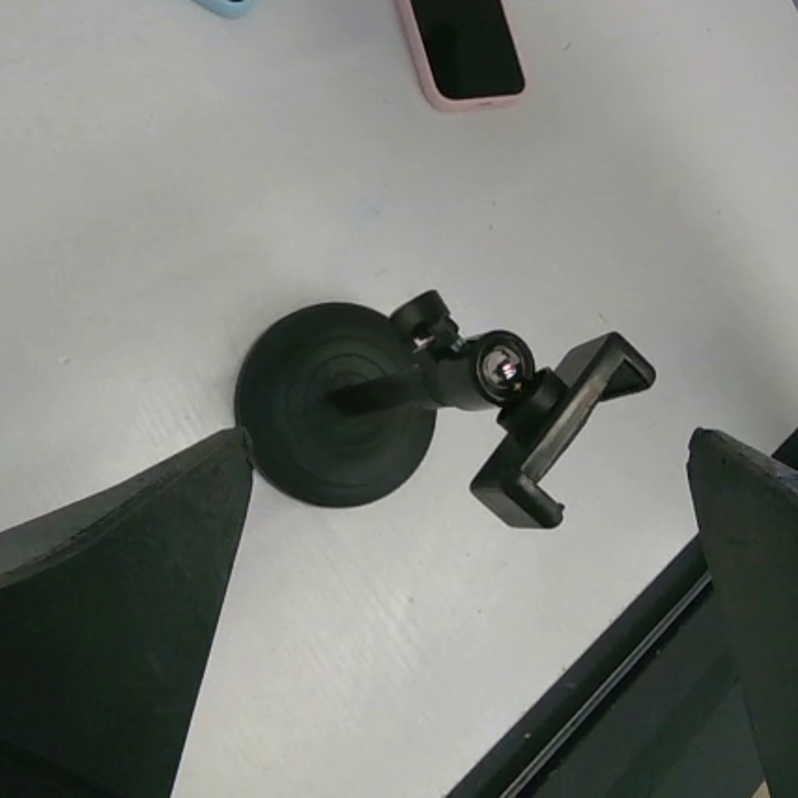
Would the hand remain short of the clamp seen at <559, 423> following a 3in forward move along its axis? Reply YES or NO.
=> NO
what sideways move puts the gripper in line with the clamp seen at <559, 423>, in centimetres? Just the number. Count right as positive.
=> 2.9
